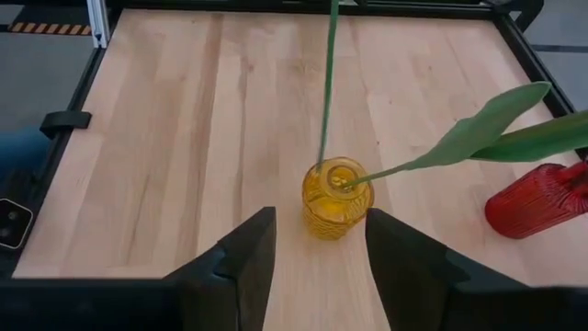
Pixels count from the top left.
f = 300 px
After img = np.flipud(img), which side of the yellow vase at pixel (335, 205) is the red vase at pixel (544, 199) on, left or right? right
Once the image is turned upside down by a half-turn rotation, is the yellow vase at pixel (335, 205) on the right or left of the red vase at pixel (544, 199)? right
